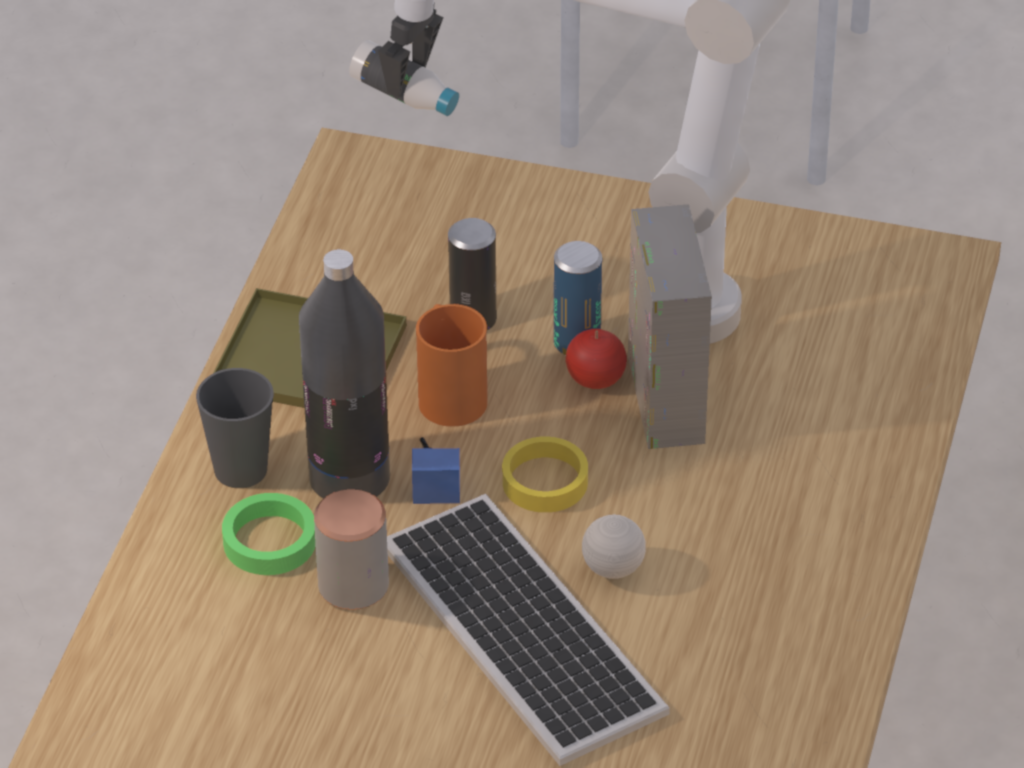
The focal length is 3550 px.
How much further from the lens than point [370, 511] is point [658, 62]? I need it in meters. 1.89
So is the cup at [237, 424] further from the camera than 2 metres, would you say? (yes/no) Yes
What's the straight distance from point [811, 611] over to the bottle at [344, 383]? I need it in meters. 0.54
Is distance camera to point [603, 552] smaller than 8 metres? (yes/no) Yes
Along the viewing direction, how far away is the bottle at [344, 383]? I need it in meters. 3.67
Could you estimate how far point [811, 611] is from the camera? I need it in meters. 3.68
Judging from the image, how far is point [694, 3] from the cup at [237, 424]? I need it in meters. 0.65
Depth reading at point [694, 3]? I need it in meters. 3.66
